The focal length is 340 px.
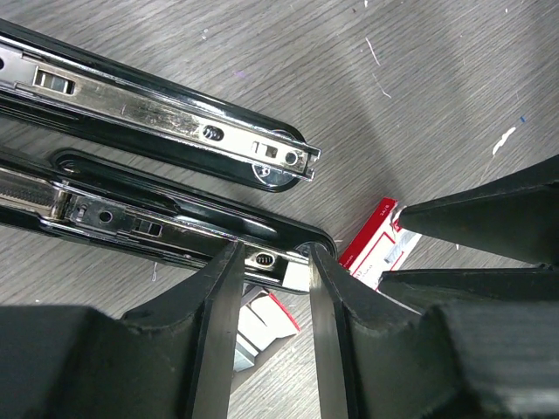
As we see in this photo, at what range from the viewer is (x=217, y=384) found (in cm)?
9.0

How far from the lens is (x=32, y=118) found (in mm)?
124

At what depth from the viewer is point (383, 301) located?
8.4 cm

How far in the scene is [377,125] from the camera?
0.21m

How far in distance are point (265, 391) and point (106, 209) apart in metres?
0.16

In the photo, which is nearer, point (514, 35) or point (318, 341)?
point (318, 341)

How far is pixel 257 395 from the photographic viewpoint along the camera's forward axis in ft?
0.72

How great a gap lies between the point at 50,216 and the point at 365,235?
0.544 ft

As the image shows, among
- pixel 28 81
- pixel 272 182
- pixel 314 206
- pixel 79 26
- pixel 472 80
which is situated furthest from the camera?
pixel 472 80

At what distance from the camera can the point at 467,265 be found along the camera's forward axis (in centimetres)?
29.1

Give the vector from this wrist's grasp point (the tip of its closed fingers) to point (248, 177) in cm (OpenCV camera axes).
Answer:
(-1.3, -3.3, 1.9)

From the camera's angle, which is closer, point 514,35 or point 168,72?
point 168,72

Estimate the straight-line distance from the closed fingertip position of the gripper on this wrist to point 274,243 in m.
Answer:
0.03

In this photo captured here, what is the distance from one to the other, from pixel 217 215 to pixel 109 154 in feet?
0.18

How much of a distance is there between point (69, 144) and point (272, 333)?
0.473ft

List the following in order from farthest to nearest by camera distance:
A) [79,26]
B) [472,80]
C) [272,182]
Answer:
[472,80] → [272,182] → [79,26]

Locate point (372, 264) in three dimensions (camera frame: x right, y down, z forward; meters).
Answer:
(0.058, 0.034, 0.216)

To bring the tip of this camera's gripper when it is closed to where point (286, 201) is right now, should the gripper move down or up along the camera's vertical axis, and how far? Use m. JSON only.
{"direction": "up", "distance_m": 0.022}

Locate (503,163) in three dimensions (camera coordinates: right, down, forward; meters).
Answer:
(0.184, -0.039, 0.278)

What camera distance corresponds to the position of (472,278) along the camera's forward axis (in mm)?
132

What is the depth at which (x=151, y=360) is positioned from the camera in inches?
2.03

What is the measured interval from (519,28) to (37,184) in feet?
1.03

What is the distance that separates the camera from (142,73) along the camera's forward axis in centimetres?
14.2

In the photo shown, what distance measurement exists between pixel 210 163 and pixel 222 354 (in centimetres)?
8.9

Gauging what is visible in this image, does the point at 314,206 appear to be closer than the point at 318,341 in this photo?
No

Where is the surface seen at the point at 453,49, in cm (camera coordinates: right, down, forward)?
(11.4, -10.6, 22.3)

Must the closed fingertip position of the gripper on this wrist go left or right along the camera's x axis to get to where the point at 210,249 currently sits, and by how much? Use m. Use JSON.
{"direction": "left", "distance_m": 0.028}
